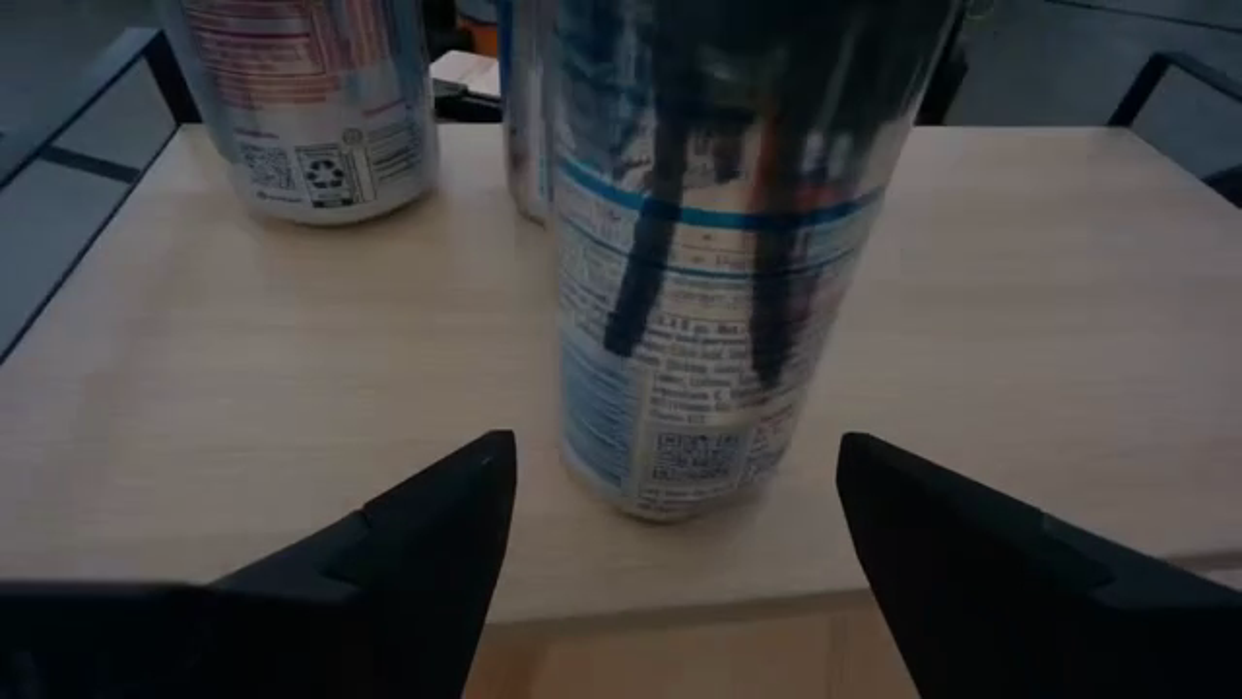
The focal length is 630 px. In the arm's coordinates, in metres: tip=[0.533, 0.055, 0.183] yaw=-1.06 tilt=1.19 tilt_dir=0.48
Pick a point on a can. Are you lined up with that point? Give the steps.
Can: at (709, 292)
Spot straight below the gripper: (683, 465)
Offset right in the picture ≈ -0.002 m
Offset up in the picture ≈ -0.001 m
Picture right, in the arm's axes = (cos(yaw), sin(yaw)) = (cos(-1.06), sin(-1.06)) = (0.489, -0.872)
Picture up, in the arm's axes = (-sin(yaw), cos(yaw)) = (0.872, 0.489)
Move = offset right · picture right + offset up · picture up = -0.002 · (0.489, -0.872) + (-0.001) · (0.872, 0.489) = (-0.002, 0.001) m
Target = tip + move = (0.533, 0.055) + (-0.002, 0.001) = (0.531, 0.056) m
Distance to move = √((-0.002)² + 0.001²) = 0.002 m
Lined up (within 0.02 m)? 0.002 < 0.02, so yes
